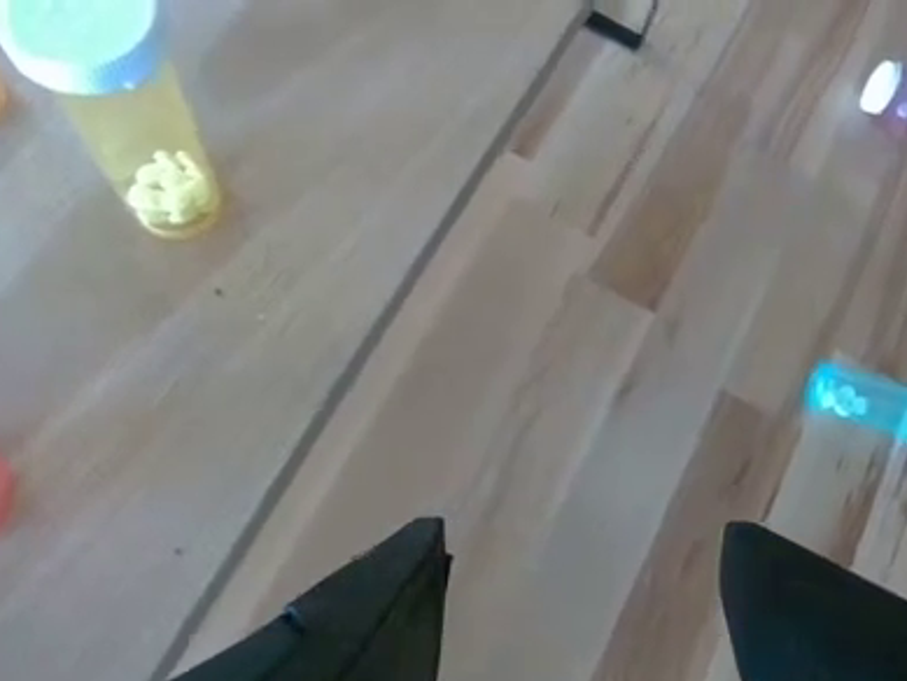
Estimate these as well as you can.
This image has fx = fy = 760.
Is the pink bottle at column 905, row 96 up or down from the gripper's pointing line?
up
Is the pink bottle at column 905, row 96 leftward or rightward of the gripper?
right
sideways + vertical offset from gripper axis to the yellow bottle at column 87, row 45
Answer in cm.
8.7 centimetres to the left, 7.3 centimetres up
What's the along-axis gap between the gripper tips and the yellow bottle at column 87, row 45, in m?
0.048 metres
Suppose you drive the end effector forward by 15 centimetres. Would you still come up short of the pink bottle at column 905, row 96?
yes
